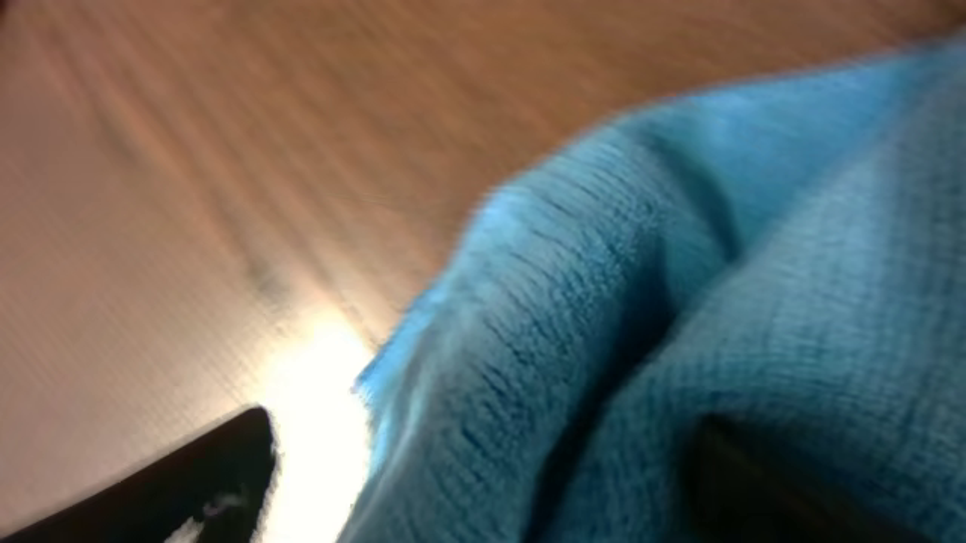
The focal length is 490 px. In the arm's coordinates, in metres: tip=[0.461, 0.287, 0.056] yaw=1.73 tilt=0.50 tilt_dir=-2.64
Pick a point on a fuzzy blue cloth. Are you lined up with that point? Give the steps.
Fuzzy blue cloth: at (782, 306)
Going straight down, the gripper lands at: (477, 449)
Error right in the image ~ 0.056 m
Error up in the image ~ 0.027 m
Image right, in the arm's axes = (cos(yaw), sin(yaw)) = (cos(1.73), sin(1.73)) = (-0.159, 0.987)
Image up, in the arm's axes = (-sin(yaw), cos(yaw)) = (-0.987, -0.159)
Move = error right * image right + error up * image up = 0.056 * (-0.159, 0.987) + 0.027 * (-0.987, -0.159) = (-0.036, 0.051) m
New position = tip + move = (0.461, 0.287) + (-0.036, 0.051) = (0.425, 0.338) m
Distance to move = sqrt((-0.036)**2 + 0.051**2) = 0.062 m
Lined up (within 0.02 m)? 0.062 >= 0.02, so no
